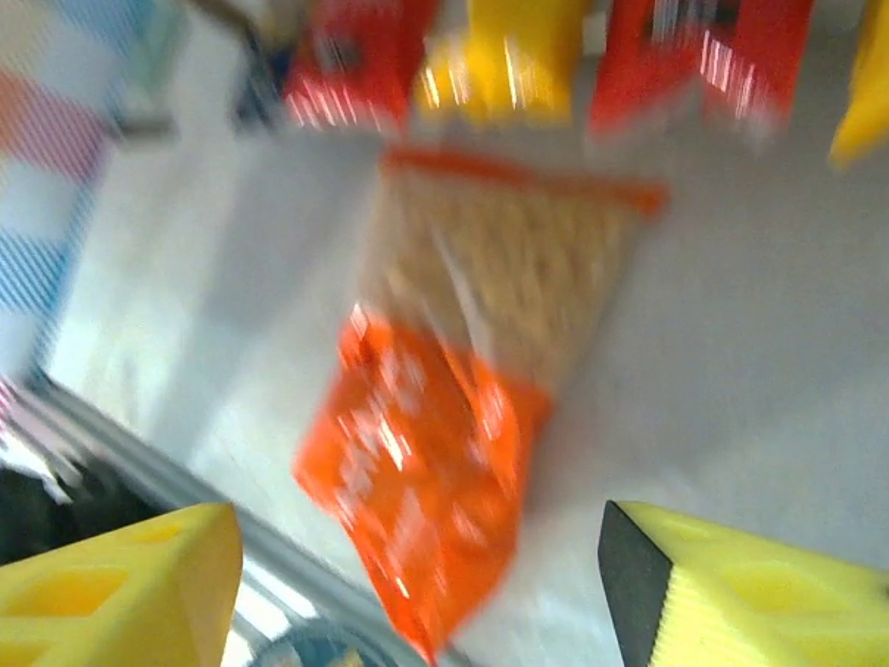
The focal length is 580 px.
Suppose a robot drags the red pack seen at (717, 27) a little to the right. Relative to the image, is that toward the centre or away from the centre? away from the centre
Swinging the camera right or left would put the red pack farther from the centre of view. Which is it? left
